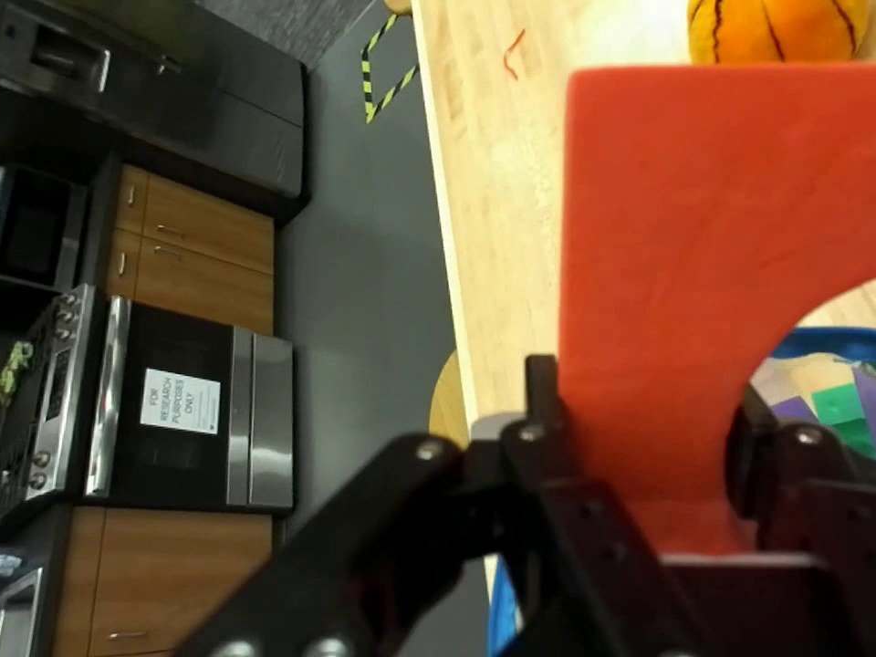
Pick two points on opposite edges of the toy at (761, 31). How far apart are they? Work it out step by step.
Real size: about 12.6 cm
Opposite edges: (689, 31), (865, 31)
Size in the image = 865 - 689 = 176 px
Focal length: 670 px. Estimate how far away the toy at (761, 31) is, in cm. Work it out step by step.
Distance = focal length * real size / size in the image = 670 * 12.6 / 176 = 48.0 cm
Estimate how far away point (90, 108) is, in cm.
230.3
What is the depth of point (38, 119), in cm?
228.8
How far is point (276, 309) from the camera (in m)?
2.77
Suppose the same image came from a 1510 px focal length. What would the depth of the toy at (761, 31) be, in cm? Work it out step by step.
Distance = focal length * real size / size in the image = 1510 * 12.6 / 176 = 108.1 cm
